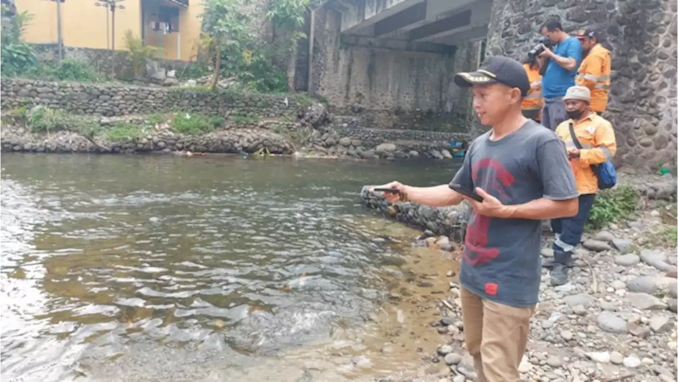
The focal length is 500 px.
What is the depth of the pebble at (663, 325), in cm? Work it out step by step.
Edge pixels: (648, 324), (673, 324)
Real size ≈ 17.1 cm
Size in pixels = 673 − 648 = 25 px
Depth = focal length × real size ÷ size in pixels = 500 × 17.1 ÷ 25 = 342.0 cm
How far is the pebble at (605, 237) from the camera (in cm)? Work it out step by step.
Edge pixels: (595, 234), (614, 238)
Real size ≈ 19.7 cm
Size in pixels = √((614 − 595)² + (238 − 234)²) = 19 px
Depth = focal length × real size ÷ size in pixels = 500 × 19.7 ÷ 19 = 518.4 cm
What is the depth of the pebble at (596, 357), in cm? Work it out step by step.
Edge pixels: (586, 355), (610, 355)
Real size ≈ 15.7 cm
Size in pixels = 610 − 586 = 24 px
Depth = focal length × real size ÷ size in pixels = 500 × 15.7 ÷ 24 = 327.1 cm
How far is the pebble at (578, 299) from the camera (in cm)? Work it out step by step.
Edge pixels: (563, 300), (593, 299)
Real size ≈ 24.8 cm
Size in pixels = √((593 − 563)² + (300 − 299)²) = 30 px
Depth = focal length × real size ÷ size in pixels = 500 × 24.8 ÷ 30 = 413.3 cm
